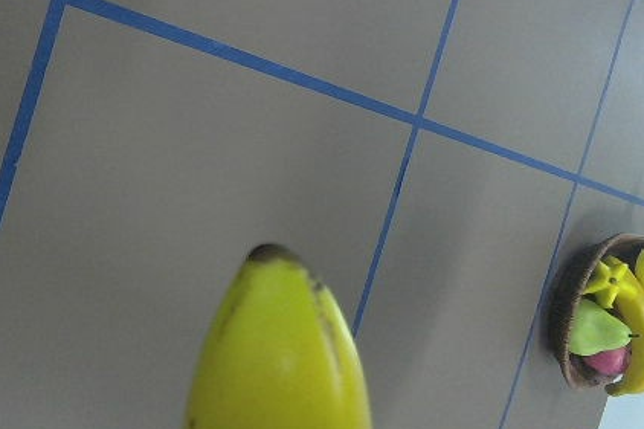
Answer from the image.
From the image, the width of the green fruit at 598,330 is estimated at eight centimetres.
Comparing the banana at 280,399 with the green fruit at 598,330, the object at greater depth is the green fruit.
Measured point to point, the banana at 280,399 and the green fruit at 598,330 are one hundred two centimetres apart.
